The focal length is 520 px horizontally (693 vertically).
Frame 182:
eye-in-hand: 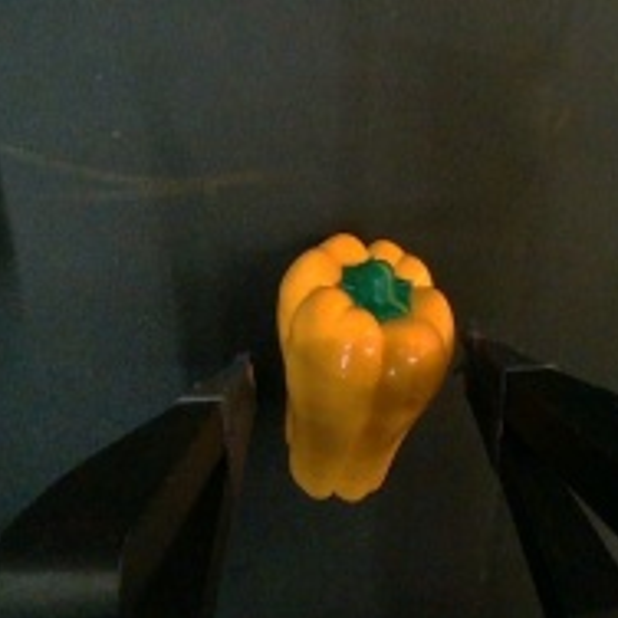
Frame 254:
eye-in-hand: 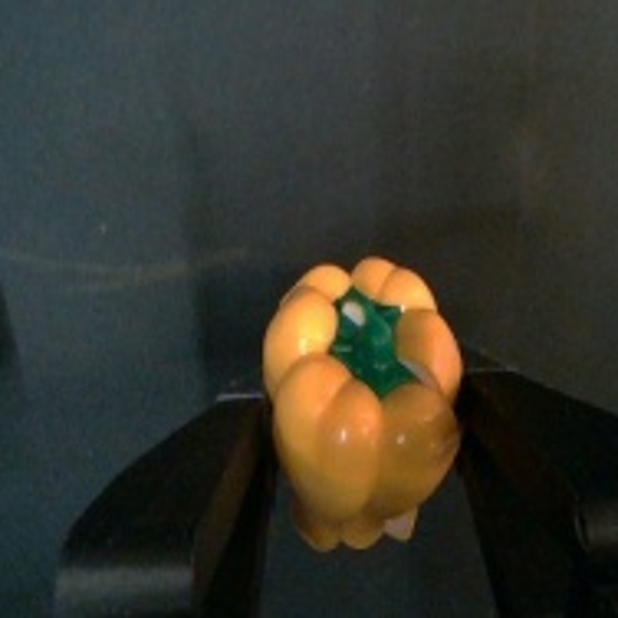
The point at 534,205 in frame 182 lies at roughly 17 centimeters from the camera.
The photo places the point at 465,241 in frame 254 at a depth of 15 centimeters.
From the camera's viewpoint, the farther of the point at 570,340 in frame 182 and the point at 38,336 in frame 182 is the point at 570,340 in frame 182.
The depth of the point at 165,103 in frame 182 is 15 centimeters.
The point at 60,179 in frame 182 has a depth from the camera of 15 centimeters.
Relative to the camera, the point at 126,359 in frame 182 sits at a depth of 16 centimeters.
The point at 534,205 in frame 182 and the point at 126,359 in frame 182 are 14 centimeters apart.
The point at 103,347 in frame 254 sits 15 centimeters from the camera.
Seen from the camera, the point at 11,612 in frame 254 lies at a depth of 17 centimeters.
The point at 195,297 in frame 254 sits 15 centimeters from the camera.
